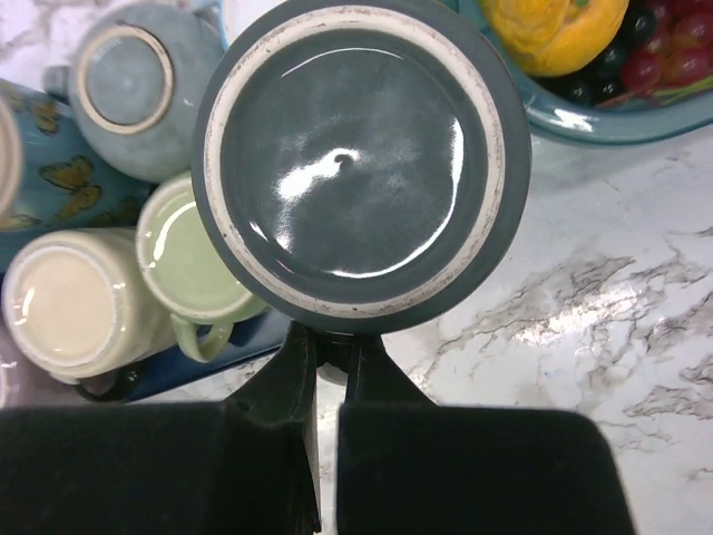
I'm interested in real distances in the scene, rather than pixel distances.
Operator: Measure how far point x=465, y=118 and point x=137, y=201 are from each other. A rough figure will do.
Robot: 11 inches
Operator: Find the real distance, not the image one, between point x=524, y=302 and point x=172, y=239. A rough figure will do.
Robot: 9 inches
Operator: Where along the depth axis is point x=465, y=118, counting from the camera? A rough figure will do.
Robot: 4 inches
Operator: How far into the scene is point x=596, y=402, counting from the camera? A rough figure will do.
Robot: 11 inches
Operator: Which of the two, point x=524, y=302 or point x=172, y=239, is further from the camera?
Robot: point x=524, y=302
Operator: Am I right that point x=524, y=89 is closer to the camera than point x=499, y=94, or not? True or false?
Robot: false
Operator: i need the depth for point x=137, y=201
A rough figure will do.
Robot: 12 inches
